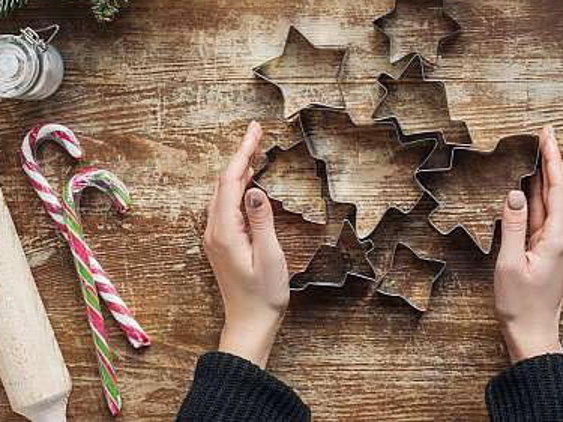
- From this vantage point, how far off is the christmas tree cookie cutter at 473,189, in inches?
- 41.8 in
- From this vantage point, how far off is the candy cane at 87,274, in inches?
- 41.4 in
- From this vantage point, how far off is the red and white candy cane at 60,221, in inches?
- 41.6 in
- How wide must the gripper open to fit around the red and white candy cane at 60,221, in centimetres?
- 5.9 cm
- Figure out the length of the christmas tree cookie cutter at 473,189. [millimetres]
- 110 mm
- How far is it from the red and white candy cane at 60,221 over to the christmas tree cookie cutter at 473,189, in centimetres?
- 33.0 cm
